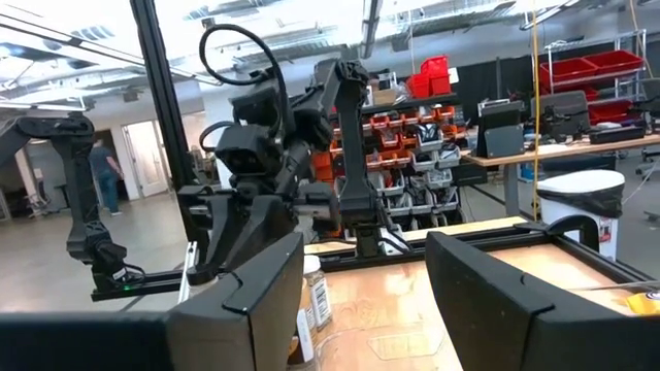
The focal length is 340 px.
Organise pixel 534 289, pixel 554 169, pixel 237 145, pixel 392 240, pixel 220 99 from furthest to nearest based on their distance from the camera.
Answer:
pixel 220 99 > pixel 554 169 > pixel 392 240 > pixel 237 145 > pixel 534 289

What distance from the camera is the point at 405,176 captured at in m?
2.406

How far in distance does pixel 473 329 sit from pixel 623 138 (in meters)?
2.842

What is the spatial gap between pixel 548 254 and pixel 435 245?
0.669 m

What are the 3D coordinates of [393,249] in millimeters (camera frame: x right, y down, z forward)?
(135, 138, 734)

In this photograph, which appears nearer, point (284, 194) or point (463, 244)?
point (463, 244)

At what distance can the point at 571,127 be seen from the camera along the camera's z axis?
8.029ft

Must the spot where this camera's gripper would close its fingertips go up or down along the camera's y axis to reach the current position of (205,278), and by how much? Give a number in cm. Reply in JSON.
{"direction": "down", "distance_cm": 13.1}

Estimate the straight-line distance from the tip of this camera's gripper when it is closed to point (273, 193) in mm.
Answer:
254

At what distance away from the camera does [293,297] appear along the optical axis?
0.088 meters

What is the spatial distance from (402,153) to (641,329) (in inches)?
93.55

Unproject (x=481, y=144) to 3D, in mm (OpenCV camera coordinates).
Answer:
(1002, -285, 2238)

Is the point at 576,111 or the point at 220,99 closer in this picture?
the point at 576,111

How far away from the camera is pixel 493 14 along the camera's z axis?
454.0cm

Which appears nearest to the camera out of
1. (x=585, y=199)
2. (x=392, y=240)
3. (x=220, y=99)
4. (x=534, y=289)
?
(x=534, y=289)

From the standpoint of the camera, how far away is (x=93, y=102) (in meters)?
4.849

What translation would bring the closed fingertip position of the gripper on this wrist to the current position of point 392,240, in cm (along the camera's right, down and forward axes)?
(12.8, 10.4, 65.8)

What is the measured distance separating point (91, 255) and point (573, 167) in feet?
10.129

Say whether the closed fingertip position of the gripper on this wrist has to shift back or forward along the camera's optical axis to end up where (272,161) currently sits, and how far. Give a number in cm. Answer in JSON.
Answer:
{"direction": "forward", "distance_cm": 24.7}

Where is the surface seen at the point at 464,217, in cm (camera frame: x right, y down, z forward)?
(92.8, 21.5, 233.2)

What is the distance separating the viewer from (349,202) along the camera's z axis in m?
0.676

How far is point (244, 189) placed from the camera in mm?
354

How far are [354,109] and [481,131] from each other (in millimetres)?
1839

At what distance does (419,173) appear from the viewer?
2348 mm

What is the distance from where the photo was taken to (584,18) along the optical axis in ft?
14.482

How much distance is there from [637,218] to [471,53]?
2.961 meters

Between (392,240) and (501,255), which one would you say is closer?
(501,255)
